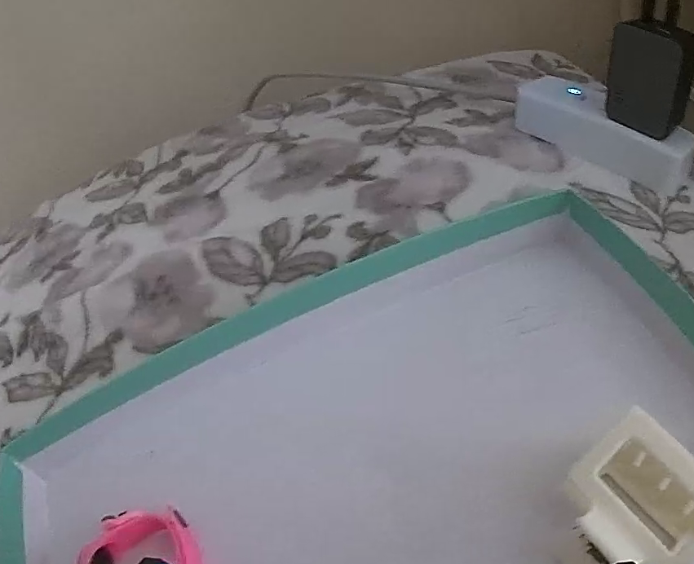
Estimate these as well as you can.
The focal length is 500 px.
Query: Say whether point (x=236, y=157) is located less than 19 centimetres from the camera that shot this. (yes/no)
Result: no
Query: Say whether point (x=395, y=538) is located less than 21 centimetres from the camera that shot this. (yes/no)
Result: yes
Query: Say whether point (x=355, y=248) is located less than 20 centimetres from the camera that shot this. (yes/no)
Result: no
